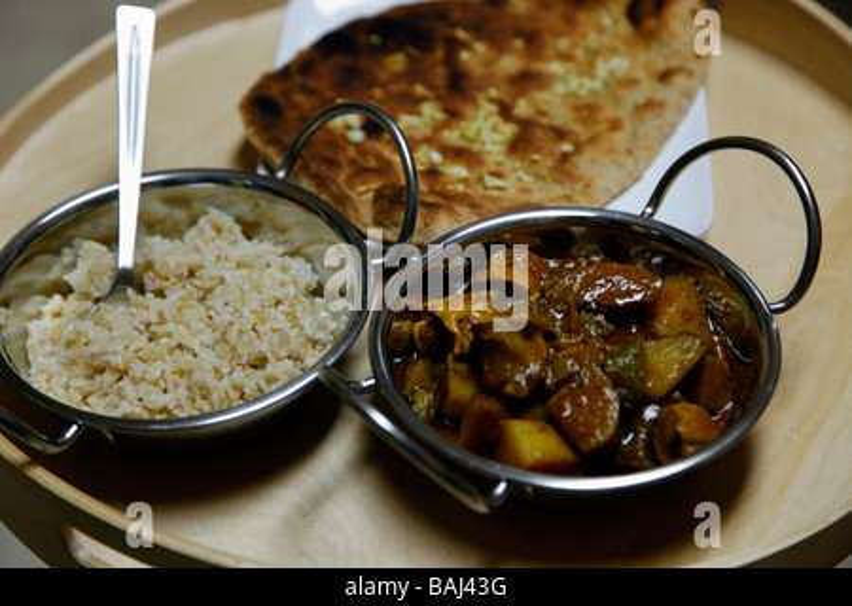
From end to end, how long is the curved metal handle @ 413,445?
6.9 cm.
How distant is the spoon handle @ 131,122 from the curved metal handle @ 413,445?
20.3 cm.
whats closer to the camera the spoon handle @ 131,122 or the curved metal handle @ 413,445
The curved metal handle.
